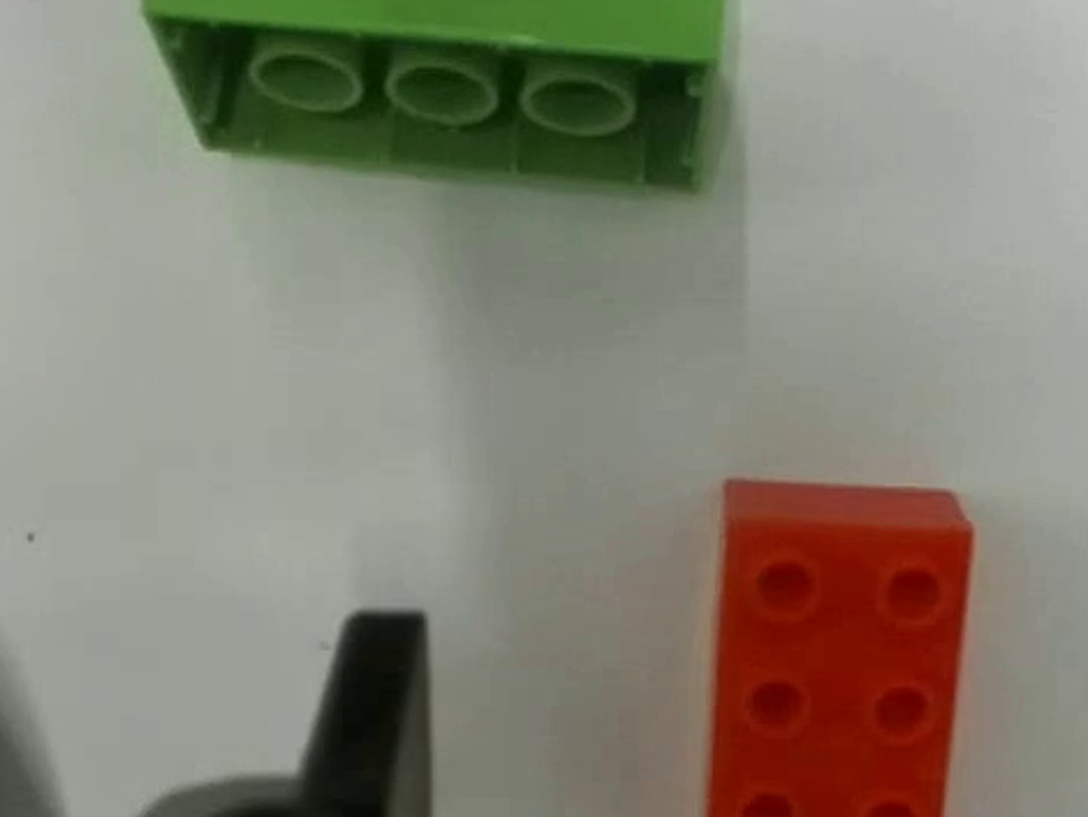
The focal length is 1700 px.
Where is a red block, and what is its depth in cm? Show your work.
Pixel: (848, 556)
Endpoints: (715, 714), (953, 728)
Apparent size = √((953 − 715)² + (728 − 714)²) = 238 px
Actual size ≈ 3.0 cm
Depth = focal length × actual size ÷ apparent size = 1700 × 3.0 ÷ 238 = 21.4 cm
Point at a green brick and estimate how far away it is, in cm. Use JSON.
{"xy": [406, 24], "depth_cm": 18.2}
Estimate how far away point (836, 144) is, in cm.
21.7
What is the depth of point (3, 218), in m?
0.228
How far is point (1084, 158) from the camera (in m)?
0.215
